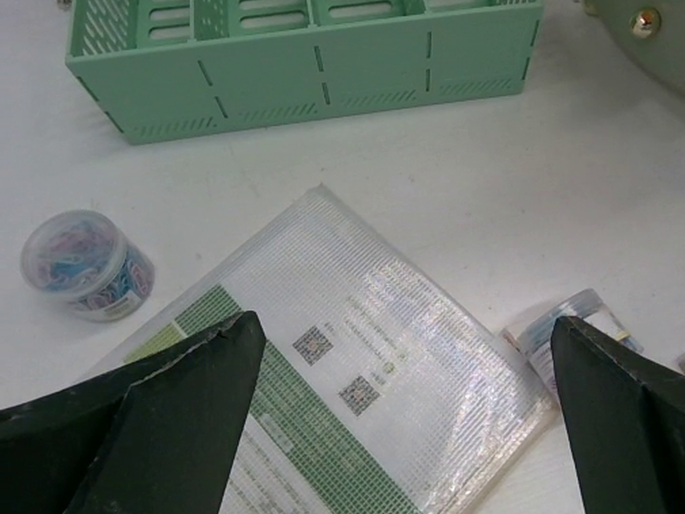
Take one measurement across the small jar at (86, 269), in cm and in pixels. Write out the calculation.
True size ≈ 5.5 cm
Opposite edges: (62, 303), (116, 228)
Apparent size = √((116 - 62)² + (303 - 228)²) = 92 px
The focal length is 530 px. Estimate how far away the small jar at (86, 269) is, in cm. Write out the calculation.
Distance = focal length · true size / apparent size = 530 · 5.5 / 92 = 31.7 cm
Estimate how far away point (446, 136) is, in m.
0.43
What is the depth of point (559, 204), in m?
0.41
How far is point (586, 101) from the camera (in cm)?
44.9
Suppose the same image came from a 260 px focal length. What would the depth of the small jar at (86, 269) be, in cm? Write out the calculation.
Distance = focal length · true size / apparent size = 260 · 5.5 / 92 = 15.5 cm
